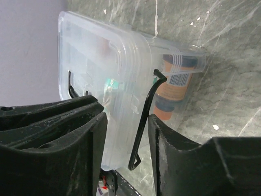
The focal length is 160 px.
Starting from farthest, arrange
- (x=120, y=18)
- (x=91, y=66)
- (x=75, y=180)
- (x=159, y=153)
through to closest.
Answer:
(x=120, y=18) > (x=91, y=66) > (x=159, y=153) > (x=75, y=180)

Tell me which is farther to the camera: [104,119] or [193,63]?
[193,63]

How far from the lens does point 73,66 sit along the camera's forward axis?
243mm

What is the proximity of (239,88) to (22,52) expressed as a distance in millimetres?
694

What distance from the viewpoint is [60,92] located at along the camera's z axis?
32.4 cm

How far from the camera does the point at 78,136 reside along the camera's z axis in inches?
3.44

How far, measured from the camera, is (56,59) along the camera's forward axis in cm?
66.7

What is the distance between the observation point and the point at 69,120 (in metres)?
0.146

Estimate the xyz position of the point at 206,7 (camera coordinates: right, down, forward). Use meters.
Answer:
(0.093, -0.114, 0.203)

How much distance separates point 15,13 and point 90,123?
0.674 m

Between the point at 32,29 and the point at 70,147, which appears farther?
the point at 32,29

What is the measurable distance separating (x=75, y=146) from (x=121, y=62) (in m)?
0.086

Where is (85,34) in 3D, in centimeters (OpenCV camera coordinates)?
(-6.0, -7.7, 19.8)

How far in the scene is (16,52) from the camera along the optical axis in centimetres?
58.3

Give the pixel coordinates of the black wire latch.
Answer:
(143, 122)

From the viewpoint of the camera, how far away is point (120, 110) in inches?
6.22

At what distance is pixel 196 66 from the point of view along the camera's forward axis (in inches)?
8.29

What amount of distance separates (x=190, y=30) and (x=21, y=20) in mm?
630
